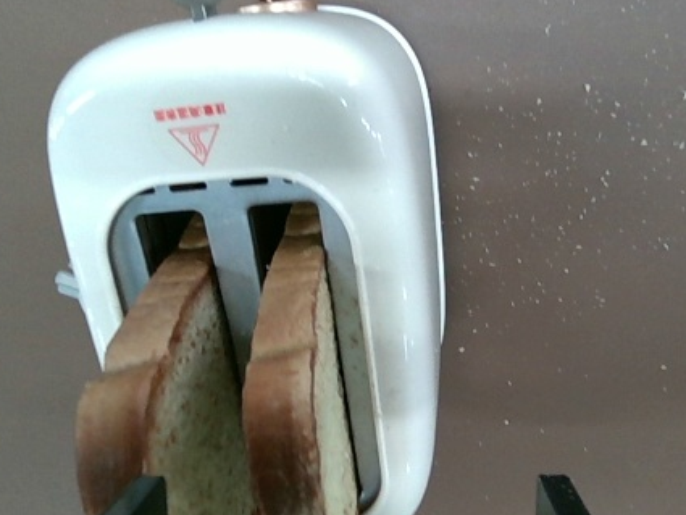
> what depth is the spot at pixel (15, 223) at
417 mm
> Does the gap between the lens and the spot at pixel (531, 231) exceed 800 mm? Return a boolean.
false
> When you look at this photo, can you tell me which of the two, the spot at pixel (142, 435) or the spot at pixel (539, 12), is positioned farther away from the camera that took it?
the spot at pixel (539, 12)
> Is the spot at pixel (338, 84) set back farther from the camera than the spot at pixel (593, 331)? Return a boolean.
false
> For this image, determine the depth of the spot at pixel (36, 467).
493 mm
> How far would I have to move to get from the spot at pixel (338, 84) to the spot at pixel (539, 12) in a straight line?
181 mm
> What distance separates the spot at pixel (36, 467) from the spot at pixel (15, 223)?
198 mm
